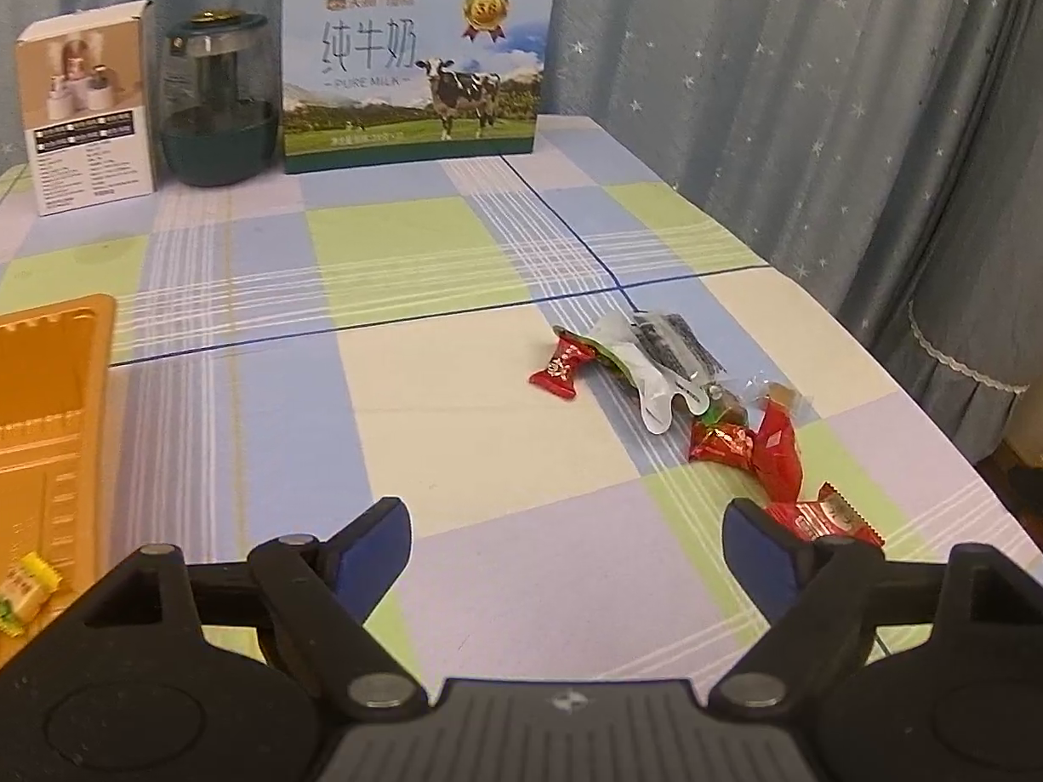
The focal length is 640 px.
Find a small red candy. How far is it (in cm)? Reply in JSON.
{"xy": [558, 378], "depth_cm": 40.1}
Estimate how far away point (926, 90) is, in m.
1.04
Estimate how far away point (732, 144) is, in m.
1.14
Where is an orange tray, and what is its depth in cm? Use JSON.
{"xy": [24, 424], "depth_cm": 28.9}
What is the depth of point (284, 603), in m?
0.08
